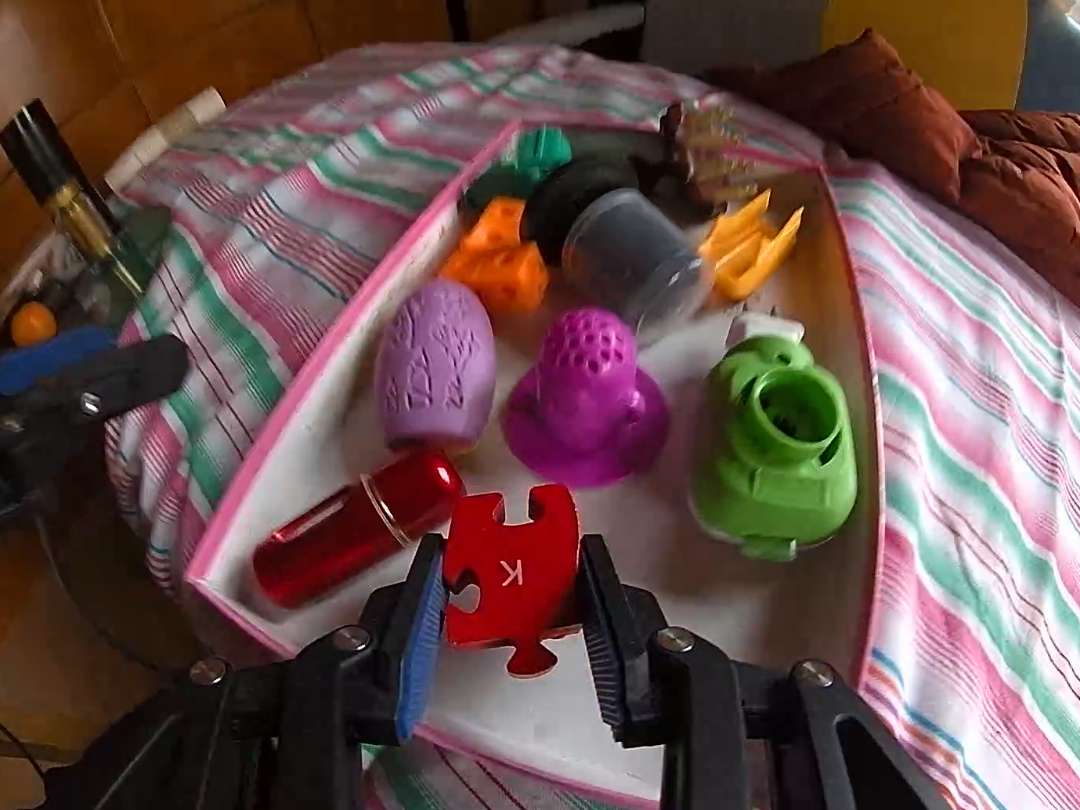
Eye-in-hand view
1. Someone wants to drag the pink-edged white tray at (767, 612) to the red cylinder. Do they drag it right or left in the picture?
left
2. Does the red cylinder have a width larger than 4 centimetres? Answer yes or no.
no
